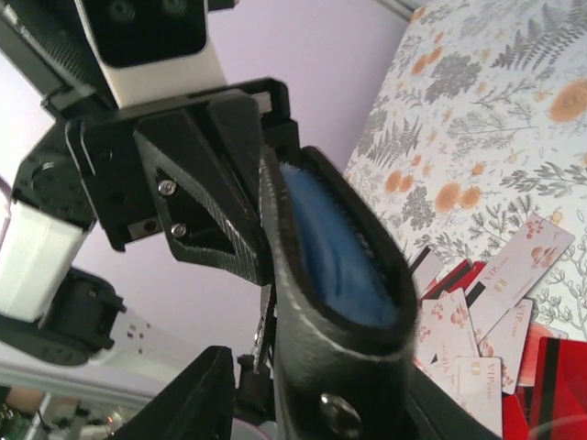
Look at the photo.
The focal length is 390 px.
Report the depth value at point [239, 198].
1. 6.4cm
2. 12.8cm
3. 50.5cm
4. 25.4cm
2
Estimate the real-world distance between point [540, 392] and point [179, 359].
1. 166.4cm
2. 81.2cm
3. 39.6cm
3
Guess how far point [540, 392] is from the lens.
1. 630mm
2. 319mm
2
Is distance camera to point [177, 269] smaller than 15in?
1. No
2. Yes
1
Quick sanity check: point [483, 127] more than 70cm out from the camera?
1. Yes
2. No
2
